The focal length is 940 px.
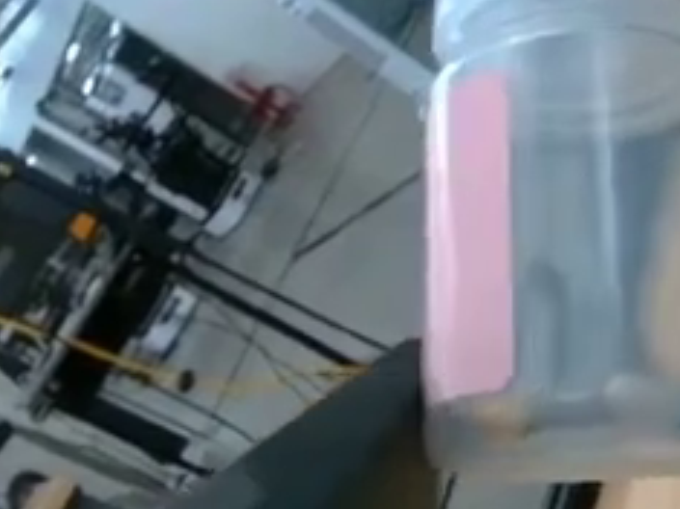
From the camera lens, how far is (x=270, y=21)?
4233 mm

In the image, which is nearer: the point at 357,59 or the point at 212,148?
the point at 357,59

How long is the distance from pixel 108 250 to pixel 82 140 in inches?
65.16

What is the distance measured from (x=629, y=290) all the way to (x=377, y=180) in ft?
13.254

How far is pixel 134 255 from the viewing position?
101.04 inches

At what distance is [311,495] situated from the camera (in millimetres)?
69

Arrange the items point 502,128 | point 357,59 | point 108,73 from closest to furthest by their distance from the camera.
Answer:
point 502,128 → point 357,59 → point 108,73

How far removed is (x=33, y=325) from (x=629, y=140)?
8.611 feet

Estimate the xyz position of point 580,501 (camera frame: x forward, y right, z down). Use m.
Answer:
(0.487, 0.127, 0.131)

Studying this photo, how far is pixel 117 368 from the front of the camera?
8.577 feet

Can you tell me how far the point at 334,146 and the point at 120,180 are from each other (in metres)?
0.878

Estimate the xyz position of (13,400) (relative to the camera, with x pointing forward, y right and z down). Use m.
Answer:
(2.609, -0.801, 0.365)

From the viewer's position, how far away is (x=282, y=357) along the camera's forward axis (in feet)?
10.644

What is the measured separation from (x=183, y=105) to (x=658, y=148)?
4.253 m

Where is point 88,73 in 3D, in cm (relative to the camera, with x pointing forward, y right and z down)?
(415.4, -101.2, -75.6)

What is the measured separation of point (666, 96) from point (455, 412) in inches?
1.40

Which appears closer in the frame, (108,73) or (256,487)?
(256,487)

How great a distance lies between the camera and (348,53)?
168.71 inches

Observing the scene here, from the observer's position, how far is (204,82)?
4.288 metres

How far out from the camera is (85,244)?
8.402ft

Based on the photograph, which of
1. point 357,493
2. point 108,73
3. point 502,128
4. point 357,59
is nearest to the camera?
point 357,493

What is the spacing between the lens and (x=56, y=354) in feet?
8.260
